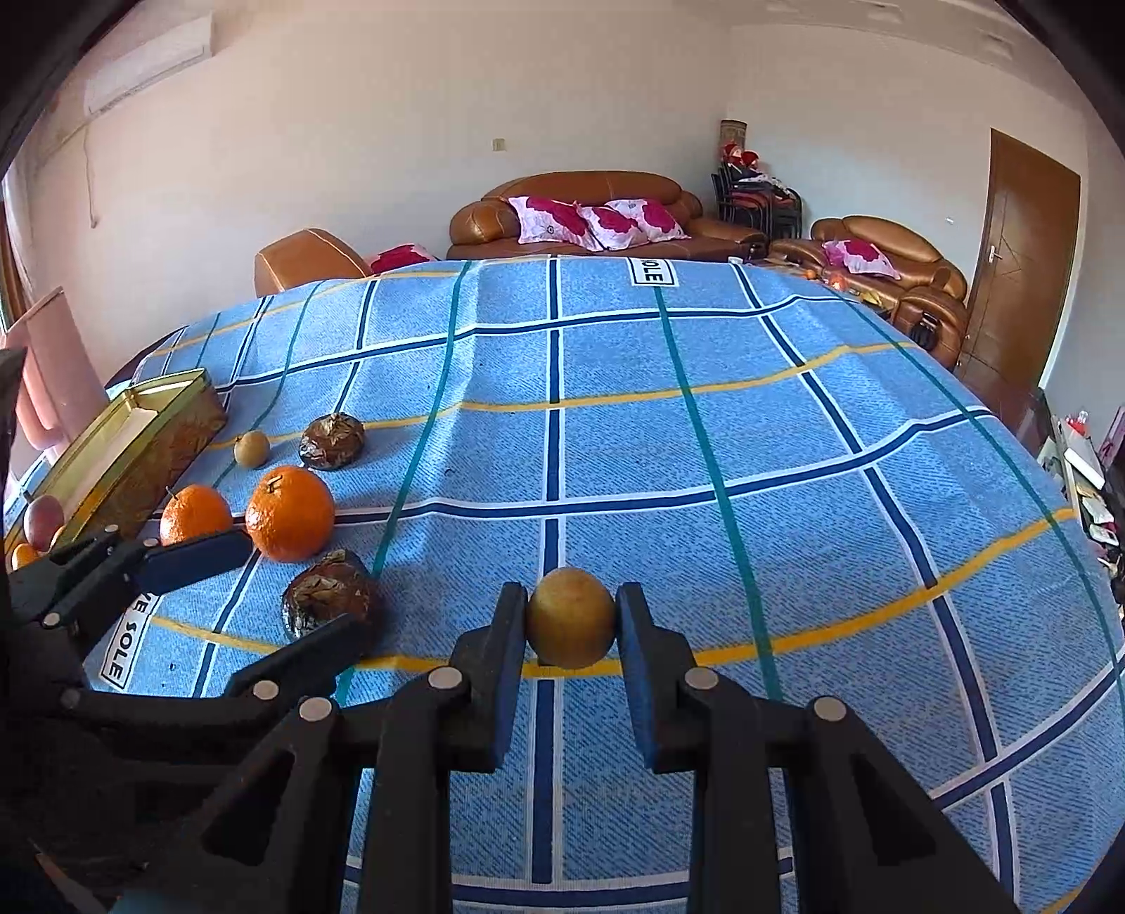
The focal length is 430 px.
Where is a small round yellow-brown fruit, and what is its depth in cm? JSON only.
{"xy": [570, 617], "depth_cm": 10.6}
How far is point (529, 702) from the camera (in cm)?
13.0
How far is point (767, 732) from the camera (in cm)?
6.2
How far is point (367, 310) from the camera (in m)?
0.30
